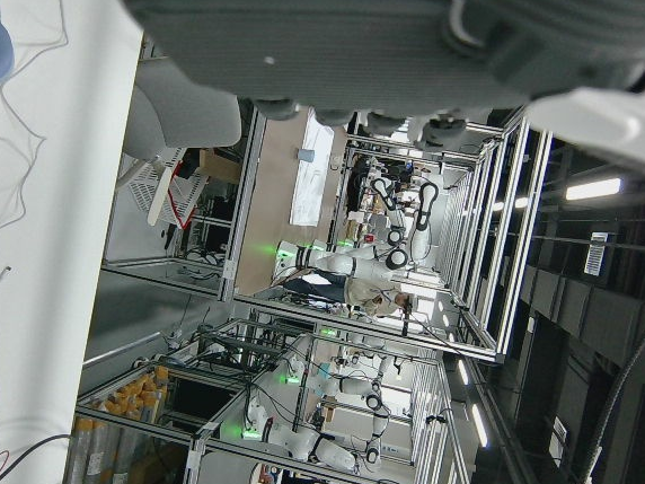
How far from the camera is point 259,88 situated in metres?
0.122

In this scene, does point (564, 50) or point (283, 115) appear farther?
point (283, 115)

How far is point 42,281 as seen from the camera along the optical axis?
98.9cm

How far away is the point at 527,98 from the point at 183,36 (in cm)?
7.1

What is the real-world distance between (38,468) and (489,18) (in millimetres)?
1210

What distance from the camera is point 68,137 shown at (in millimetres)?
976

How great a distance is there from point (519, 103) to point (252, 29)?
0.056m

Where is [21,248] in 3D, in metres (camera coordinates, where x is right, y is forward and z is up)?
(-0.543, 0.957, -0.012)

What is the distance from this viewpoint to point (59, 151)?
970 mm

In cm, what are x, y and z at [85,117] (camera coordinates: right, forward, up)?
(-44.7, 99.2, 23.4)

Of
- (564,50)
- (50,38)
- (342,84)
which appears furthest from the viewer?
(50,38)

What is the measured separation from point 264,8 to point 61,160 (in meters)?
1.005

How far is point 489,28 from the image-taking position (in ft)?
0.297

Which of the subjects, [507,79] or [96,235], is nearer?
[507,79]

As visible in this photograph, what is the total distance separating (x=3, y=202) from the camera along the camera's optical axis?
92.3 cm

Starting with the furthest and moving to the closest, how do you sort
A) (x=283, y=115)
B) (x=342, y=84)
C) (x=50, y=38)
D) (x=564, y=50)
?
(x=50, y=38) → (x=283, y=115) → (x=342, y=84) → (x=564, y=50)

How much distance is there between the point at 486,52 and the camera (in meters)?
0.096

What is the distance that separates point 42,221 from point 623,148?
3.407 feet

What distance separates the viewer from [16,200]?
937 mm

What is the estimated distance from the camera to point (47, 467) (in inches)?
41.21

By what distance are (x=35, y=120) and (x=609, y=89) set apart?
3.365 ft

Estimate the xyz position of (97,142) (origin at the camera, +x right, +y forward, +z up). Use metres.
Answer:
(-0.435, 1.018, 0.192)

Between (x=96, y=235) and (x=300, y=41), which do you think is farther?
(x=96, y=235)
